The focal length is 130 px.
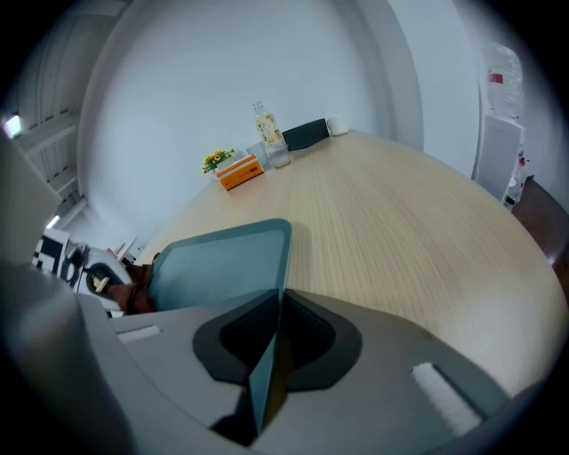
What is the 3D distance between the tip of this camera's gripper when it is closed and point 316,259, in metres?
0.051

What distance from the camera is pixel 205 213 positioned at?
0.380m

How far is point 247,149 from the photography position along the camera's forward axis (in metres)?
0.523

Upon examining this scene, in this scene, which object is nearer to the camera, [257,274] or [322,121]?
[257,274]

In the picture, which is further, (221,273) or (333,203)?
(333,203)

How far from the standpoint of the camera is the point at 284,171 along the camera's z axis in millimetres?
382

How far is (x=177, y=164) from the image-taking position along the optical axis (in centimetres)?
85.7

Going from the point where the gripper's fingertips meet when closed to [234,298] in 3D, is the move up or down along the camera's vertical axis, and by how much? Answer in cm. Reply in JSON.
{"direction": "down", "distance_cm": 2.7}

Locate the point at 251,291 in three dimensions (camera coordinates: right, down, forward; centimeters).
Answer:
(-3.5, 7.0, 13.1)

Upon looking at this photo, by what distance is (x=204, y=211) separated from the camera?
40.4cm

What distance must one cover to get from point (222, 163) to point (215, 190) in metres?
0.267

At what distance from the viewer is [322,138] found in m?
0.588

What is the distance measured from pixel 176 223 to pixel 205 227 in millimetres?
297

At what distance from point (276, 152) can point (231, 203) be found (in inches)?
8.73

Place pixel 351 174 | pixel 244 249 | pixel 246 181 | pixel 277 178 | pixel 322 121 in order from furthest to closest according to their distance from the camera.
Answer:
pixel 322 121 > pixel 246 181 > pixel 277 178 > pixel 351 174 > pixel 244 249

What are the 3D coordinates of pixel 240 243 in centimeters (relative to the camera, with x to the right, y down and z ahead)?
(-6.6, 2.7, 19.5)

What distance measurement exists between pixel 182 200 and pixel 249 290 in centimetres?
133.8

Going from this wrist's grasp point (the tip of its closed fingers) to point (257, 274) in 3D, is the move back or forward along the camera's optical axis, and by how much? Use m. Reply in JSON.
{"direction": "forward", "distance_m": 0.038}

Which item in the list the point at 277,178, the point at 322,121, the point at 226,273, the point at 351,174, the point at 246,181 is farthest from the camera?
the point at 322,121

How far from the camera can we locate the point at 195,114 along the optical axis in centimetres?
62.8

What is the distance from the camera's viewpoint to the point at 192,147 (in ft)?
2.559

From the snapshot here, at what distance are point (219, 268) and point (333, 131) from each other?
733 mm

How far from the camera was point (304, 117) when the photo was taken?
2.115ft

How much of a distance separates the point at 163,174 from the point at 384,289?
4.932 ft

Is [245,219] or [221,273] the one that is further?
[245,219]

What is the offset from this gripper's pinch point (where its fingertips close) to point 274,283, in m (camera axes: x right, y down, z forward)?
(-0.004, 0.007, 0.027)

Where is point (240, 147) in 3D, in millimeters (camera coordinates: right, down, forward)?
(-288, -511, 787)
